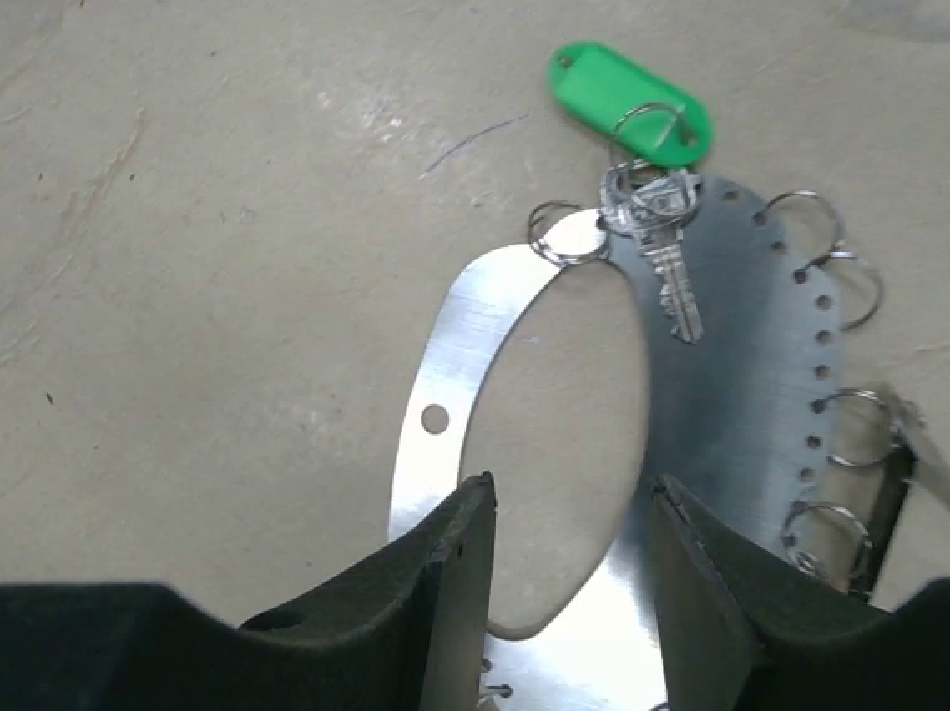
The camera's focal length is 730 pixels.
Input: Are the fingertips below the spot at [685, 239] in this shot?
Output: yes
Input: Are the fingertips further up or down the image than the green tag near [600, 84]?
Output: down
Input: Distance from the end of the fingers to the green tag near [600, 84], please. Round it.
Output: approx 11 cm
